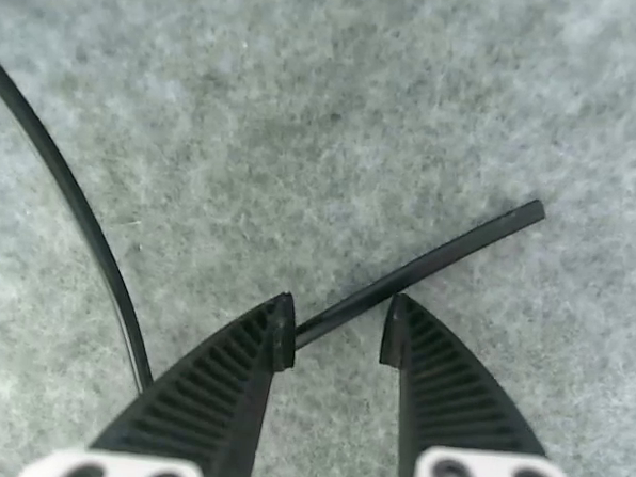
Operator: Can you tell me which is farther away, the spot at 353,473 or the spot at 602,29?
Robot: spot at 353,473
Operator: Can you tell how far the spot at 377,426 is from the camera? I need it in centimeters. Number only.
Robot: 13.4
Operator: Quick sanity check: the spot at 501,188 more than 9.5 centimeters out from the camera? Yes or no?
Robot: yes
Operator: how far between the spot at 462,227 and the spot at 289,356
I need it in centimeters. Number only.
Robot: 5.4
